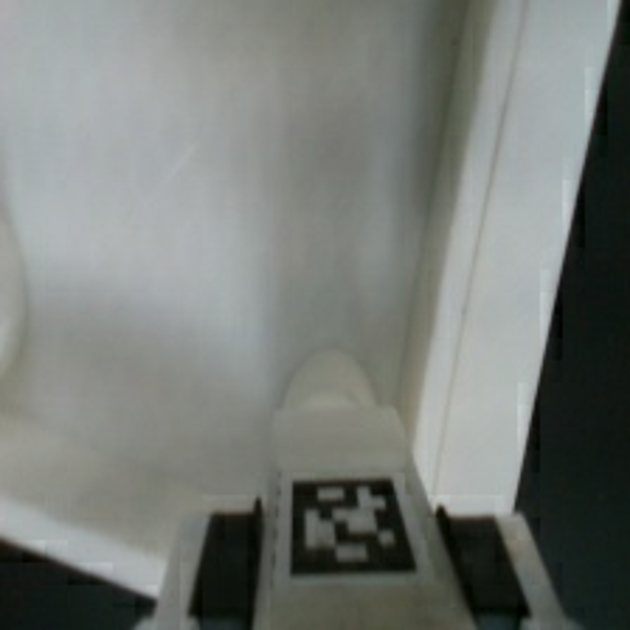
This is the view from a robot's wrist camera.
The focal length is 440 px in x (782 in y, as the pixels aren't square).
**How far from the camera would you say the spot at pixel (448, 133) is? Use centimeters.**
12.6 centimeters

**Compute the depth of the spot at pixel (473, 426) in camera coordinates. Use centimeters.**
11.5 centimeters

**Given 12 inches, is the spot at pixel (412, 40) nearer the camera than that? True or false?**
true

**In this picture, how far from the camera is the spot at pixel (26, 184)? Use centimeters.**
13.7 centimeters

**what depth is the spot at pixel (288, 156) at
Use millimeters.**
134 millimeters

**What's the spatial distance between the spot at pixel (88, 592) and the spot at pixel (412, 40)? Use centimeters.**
14.8 centimeters

